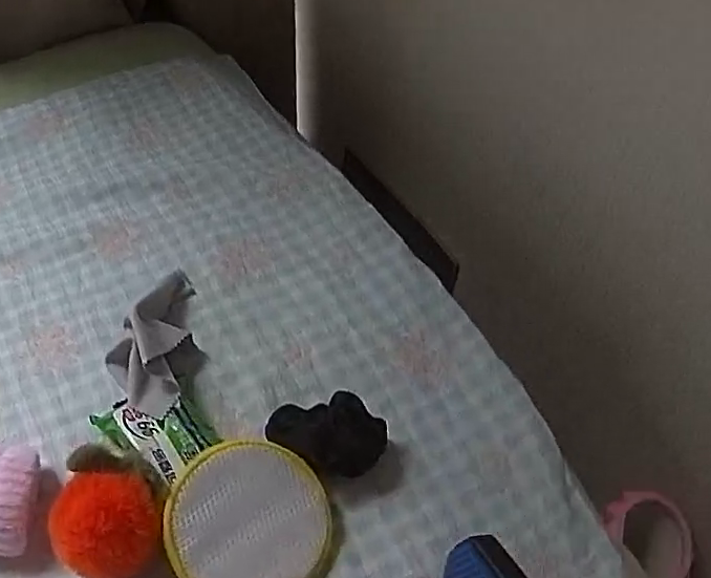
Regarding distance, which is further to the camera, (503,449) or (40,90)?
(40,90)

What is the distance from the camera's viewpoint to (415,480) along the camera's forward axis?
44.0 cm

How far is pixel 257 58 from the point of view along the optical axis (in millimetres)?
918

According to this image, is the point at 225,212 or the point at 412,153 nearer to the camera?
the point at 225,212

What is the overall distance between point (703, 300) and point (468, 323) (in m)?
0.21

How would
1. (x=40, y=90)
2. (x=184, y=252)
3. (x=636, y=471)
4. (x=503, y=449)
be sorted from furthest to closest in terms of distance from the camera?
(x=40, y=90), (x=636, y=471), (x=184, y=252), (x=503, y=449)

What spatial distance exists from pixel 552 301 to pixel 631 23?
0.31 metres

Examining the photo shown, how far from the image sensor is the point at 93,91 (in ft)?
2.23

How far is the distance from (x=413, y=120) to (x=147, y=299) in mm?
437

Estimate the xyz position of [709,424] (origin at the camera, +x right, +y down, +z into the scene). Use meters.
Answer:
(0.328, 0.105, 0.510)

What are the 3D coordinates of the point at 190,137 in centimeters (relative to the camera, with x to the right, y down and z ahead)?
(-16.3, -15.7, 63.7)

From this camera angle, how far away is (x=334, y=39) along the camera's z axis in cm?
83.7

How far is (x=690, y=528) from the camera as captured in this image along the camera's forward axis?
1.800 feet

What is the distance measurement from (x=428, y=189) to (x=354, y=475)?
0.46 meters

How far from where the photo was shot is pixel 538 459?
17.74 inches

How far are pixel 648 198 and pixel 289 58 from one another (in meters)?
0.61

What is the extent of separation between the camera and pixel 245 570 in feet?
1.21

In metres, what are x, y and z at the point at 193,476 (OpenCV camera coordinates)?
(-0.099, 0.117, 0.381)

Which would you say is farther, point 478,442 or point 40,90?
point 40,90

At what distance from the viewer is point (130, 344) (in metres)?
0.44

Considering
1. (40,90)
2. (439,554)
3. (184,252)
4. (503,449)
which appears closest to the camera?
(439,554)

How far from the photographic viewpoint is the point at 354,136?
0.91 metres

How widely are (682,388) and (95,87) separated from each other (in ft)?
2.27
